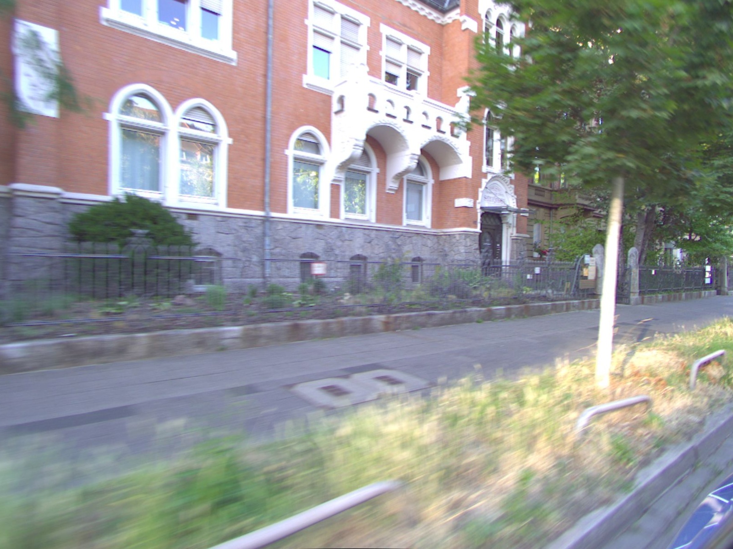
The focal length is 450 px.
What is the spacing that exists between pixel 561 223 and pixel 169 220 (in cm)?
1700

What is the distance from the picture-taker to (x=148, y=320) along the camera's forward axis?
20.1ft

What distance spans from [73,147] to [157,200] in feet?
6.71

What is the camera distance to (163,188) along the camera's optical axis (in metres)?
11.5

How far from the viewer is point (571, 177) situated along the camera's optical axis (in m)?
4.59

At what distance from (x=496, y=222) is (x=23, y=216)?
52.7 feet

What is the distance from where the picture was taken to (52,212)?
9.31 metres

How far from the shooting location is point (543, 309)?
11.9 metres

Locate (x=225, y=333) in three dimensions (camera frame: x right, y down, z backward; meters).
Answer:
(-1.97, 0.79, -6.31)

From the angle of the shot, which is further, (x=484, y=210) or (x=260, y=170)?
(x=484, y=210)

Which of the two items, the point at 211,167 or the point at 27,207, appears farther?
the point at 211,167

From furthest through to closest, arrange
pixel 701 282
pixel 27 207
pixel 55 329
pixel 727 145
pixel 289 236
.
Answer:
pixel 701 282 > pixel 289 236 > pixel 727 145 > pixel 27 207 > pixel 55 329

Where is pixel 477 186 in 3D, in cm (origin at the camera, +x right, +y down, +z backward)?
(431, -330, -1766)

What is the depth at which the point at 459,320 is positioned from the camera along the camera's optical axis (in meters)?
9.69

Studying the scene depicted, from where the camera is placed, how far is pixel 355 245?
50.3ft

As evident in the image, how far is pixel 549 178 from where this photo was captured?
15.1 feet

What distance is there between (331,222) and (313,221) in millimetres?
707

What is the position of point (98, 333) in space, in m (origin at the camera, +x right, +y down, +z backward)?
(-3.36, 0.71, -5.65)

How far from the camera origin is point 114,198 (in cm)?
923

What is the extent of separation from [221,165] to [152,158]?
5.64 feet

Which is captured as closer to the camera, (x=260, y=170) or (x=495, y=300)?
(x=495, y=300)

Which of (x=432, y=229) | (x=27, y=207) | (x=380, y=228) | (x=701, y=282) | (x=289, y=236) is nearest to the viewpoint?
(x=27, y=207)

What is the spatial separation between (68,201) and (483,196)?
13967 mm
